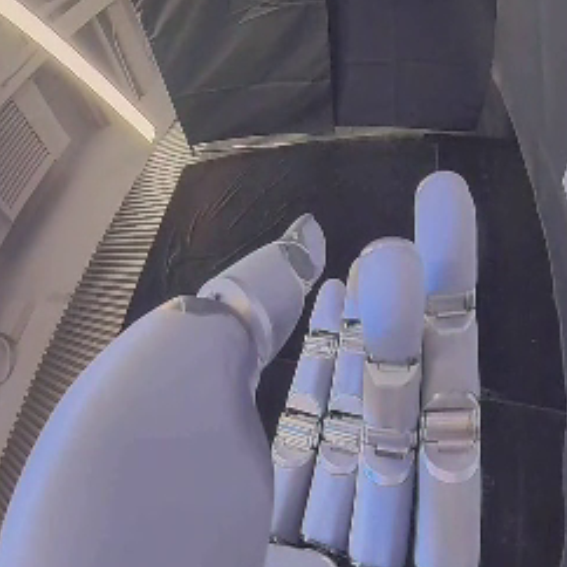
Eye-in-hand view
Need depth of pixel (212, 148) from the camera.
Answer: Its depth is about 141.2 centimeters.
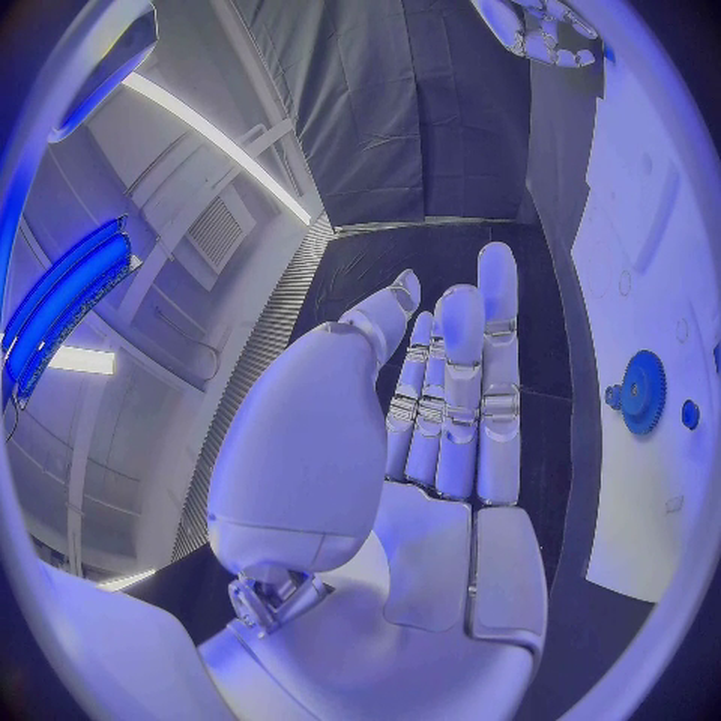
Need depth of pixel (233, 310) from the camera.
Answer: Its depth is about 138.1 centimeters.
